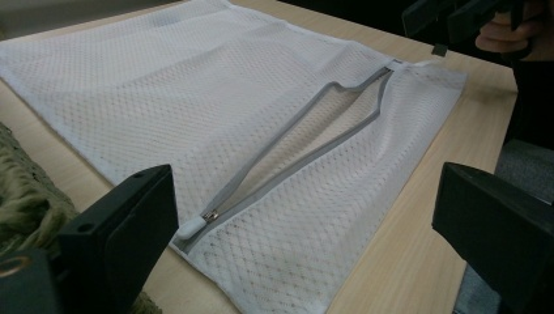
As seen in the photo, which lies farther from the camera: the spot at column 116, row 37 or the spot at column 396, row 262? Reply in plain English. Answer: That would be the spot at column 116, row 37.
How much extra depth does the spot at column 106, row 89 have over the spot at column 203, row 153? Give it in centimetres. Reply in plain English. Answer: The spot at column 106, row 89 is farther by 7.2 centimeters.
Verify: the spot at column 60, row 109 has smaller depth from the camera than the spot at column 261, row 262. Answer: no
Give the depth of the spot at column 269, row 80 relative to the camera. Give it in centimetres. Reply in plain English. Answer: 35.2 centimeters or so.
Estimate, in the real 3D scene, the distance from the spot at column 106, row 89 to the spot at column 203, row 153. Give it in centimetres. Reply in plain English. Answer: That's roughly 16.3 centimeters.
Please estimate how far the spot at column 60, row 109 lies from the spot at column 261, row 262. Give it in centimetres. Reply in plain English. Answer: I'd say 25.9 centimeters.
